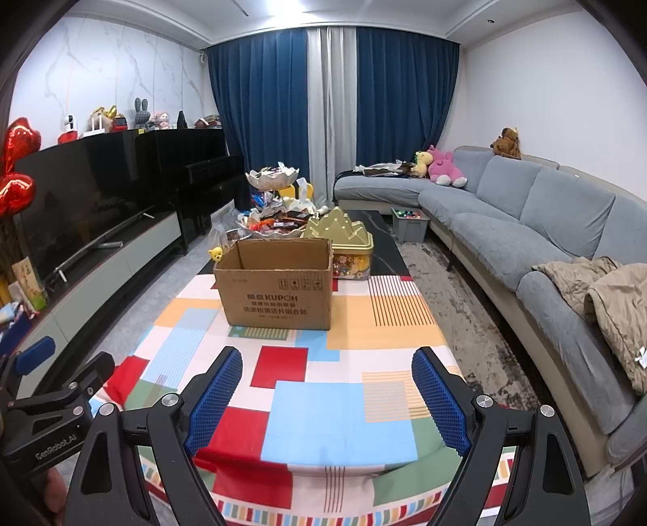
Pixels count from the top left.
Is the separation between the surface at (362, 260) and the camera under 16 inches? No
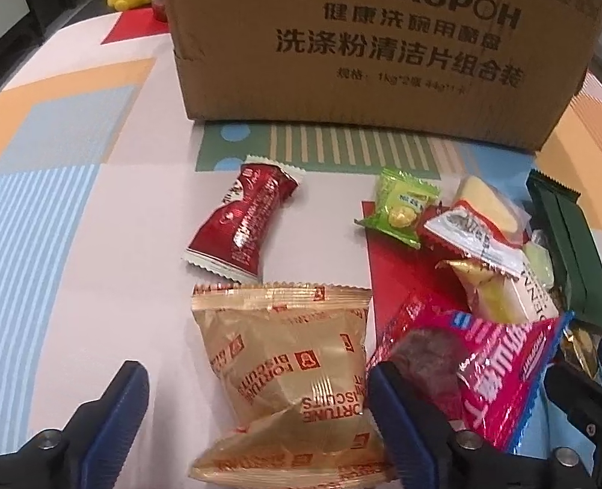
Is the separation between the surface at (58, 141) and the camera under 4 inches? No
